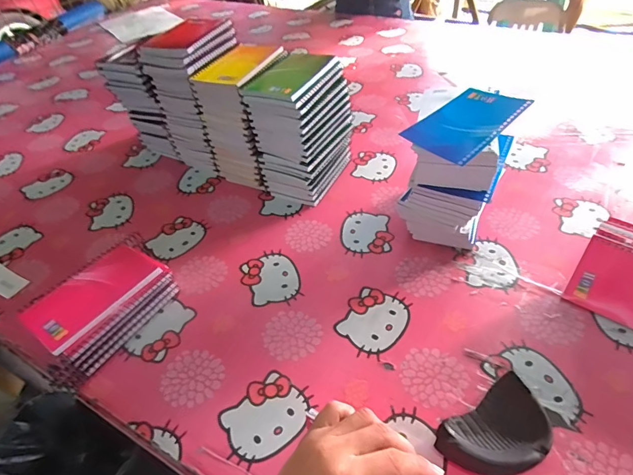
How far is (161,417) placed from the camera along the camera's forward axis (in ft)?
1.338

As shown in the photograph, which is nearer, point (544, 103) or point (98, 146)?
point (544, 103)

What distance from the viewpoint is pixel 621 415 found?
1.130 ft

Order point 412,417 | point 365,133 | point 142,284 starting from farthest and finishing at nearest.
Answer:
point 365,133 → point 142,284 → point 412,417

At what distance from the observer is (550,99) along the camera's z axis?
2.468ft

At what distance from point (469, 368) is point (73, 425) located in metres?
0.987

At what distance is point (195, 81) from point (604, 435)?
2.047ft

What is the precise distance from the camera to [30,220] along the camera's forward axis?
0.655 meters

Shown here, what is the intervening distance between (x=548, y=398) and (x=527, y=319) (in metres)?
0.089

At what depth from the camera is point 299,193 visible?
0.594 meters

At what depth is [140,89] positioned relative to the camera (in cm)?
64.8

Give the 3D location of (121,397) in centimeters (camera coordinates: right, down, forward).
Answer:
(-20.5, 16.9, 43.1)

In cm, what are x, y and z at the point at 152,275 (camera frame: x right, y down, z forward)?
(-19.0, 4.4, 47.3)

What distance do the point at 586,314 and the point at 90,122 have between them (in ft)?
3.251

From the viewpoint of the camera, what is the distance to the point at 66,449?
3.176ft

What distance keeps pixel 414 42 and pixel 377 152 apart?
1.705 feet

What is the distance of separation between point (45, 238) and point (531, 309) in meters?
0.696

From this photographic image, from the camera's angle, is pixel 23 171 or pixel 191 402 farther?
pixel 23 171

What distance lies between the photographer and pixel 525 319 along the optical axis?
42.4 centimetres

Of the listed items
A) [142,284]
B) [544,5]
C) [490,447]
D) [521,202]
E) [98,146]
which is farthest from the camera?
[544,5]

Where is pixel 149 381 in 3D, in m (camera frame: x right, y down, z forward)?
(-0.178, 0.156, 0.436)

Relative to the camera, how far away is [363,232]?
55.0 centimetres

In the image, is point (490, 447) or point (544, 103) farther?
point (544, 103)
